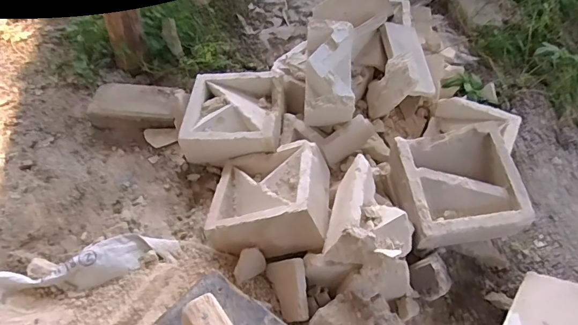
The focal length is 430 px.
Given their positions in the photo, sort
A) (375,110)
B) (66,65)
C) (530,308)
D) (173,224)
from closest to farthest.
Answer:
1. (530,308)
2. (173,224)
3. (375,110)
4. (66,65)

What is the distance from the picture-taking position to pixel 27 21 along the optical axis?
1.278 metres

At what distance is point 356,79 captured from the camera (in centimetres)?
99.7

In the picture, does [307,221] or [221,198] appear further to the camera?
[221,198]

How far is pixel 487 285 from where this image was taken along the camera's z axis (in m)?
0.778

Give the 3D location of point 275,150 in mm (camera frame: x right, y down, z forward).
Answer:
(-27, -24, 847)

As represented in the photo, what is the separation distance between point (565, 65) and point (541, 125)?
0.744 ft

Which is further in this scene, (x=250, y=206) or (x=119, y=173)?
(x=119, y=173)

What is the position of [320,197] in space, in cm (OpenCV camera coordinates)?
(5.8, 6.5, 78.5)

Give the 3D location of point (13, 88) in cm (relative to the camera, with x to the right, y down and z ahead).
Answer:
(-71.2, -19.2, 110.4)

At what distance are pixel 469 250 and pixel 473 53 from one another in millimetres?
639

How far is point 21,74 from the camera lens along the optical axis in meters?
1.140

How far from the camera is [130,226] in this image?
2.634 ft

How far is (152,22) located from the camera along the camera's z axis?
111.4 cm

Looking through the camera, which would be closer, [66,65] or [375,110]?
[375,110]

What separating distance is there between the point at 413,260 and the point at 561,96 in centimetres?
63.2

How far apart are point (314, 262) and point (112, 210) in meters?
0.423

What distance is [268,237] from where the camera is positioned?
28.92 inches

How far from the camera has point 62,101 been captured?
3.473 ft

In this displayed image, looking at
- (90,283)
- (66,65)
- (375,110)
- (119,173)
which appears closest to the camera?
(90,283)

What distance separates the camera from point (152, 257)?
0.758 meters

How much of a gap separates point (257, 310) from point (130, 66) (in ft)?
2.351

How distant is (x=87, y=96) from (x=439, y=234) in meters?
0.887
